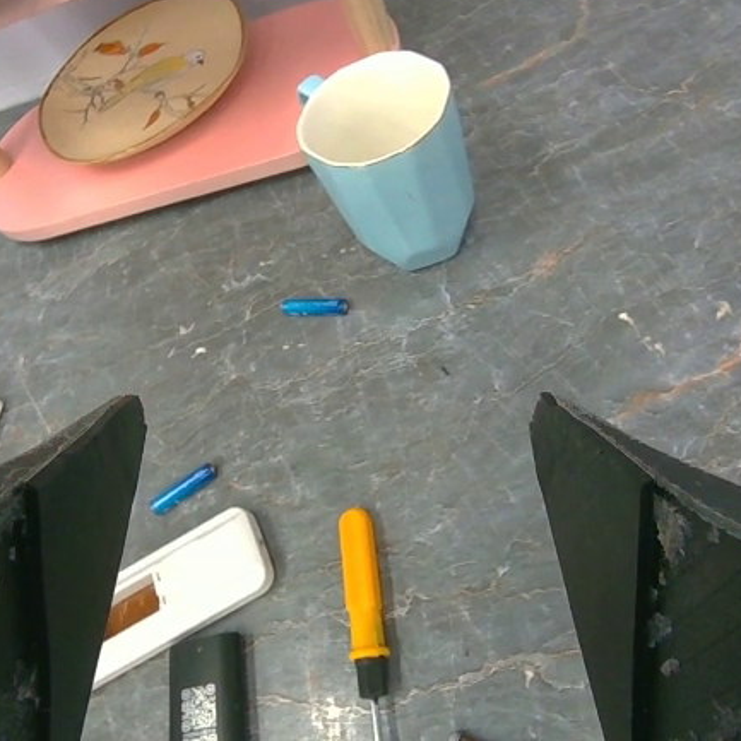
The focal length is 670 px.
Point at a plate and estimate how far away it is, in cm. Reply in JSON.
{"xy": [151, 72], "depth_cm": 57.2}
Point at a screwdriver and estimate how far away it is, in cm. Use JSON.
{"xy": [356, 527], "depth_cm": 33.9}
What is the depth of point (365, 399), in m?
0.39
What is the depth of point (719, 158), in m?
0.39
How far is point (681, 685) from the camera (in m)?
0.08
